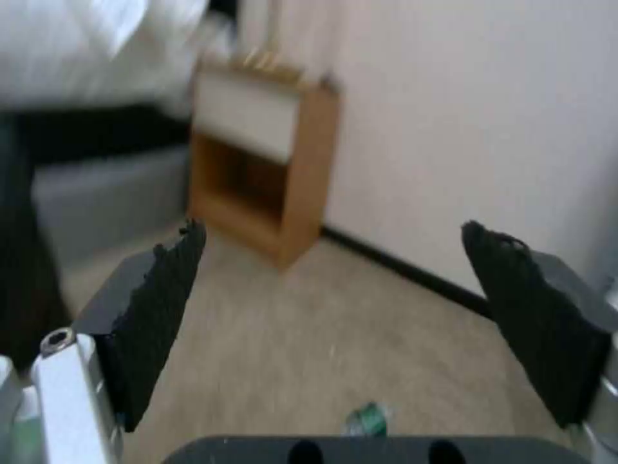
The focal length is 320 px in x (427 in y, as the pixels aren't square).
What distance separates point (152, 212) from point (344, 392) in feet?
2.354

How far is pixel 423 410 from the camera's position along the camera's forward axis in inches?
27.69

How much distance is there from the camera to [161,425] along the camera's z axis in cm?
55.0

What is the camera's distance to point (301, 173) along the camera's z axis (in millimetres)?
987

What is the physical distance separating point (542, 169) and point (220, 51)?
3.700 ft

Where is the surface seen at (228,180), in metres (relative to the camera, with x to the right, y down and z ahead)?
(-0.322, -0.156, 1.240)

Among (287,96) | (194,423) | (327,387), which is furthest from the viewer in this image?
(287,96)

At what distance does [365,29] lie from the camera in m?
1.078

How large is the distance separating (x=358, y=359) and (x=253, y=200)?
2.104 feet

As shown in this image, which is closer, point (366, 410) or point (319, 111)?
point (366, 410)

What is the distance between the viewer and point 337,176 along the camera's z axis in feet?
3.992

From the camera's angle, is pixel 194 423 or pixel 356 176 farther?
pixel 356 176

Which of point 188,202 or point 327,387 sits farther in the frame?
point 188,202

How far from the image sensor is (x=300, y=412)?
631mm

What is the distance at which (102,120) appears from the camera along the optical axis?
82.0 cm

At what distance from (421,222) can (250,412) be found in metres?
0.768

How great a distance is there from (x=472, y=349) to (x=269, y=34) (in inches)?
43.36

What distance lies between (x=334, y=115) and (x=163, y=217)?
63.2 centimetres

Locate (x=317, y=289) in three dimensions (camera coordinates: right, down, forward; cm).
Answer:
(2.1, 13.2, 98.0)

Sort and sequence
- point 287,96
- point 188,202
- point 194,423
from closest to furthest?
point 194,423, point 287,96, point 188,202

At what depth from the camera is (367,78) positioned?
3.625 feet

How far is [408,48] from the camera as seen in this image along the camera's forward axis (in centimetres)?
102.9

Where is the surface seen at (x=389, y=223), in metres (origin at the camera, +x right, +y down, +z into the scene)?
(0.289, -0.025, 1.156)
